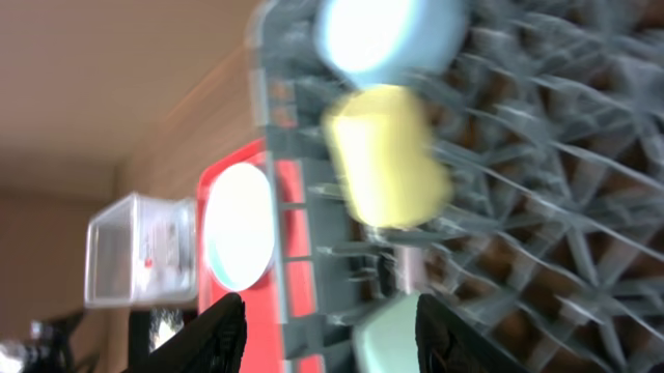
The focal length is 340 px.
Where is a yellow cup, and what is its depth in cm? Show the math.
Position in the image: (392, 177)
Edges: (364, 92), (410, 227)
Span in the image = sqrt((410 - 364)**2 + (227 - 92)**2) = 143 px
Real span ~ 10.1 cm
Distance = focal length * real span / span in the image = 340 * 10.1 / 143 = 24.0 cm
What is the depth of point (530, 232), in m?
0.246
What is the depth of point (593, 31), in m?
0.226
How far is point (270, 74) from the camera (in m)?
0.361
